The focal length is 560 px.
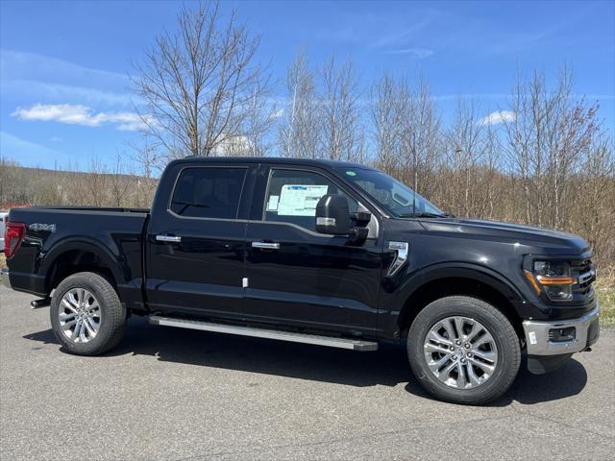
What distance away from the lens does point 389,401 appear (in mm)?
4613

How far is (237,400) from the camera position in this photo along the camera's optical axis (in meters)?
4.59

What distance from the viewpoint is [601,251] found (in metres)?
11.8

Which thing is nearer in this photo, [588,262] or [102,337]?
[588,262]

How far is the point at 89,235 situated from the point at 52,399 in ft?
6.10

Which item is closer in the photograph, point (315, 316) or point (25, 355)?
point (315, 316)

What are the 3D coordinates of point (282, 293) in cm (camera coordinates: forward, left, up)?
(509, 23, -58)

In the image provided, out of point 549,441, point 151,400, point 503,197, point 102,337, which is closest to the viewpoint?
point 549,441

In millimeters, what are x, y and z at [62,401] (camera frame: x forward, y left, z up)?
(4566, 2006, -1407)

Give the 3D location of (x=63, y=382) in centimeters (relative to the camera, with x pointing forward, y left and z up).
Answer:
(507, 222, -139)

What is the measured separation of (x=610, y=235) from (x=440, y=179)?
413cm

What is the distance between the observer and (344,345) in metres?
4.75

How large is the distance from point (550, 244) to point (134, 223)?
3.96 metres

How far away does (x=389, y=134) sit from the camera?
16203mm

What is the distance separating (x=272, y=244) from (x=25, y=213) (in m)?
3.12

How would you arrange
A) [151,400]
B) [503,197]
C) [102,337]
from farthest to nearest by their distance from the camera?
[503,197], [102,337], [151,400]

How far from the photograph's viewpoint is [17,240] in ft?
20.6

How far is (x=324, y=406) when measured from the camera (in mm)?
4488

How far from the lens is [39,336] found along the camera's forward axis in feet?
22.3

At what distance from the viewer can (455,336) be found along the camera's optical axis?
461 centimetres

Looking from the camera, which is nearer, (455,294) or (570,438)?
(570,438)

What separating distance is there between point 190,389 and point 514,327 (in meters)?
2.83

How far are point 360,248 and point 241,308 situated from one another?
131 cm
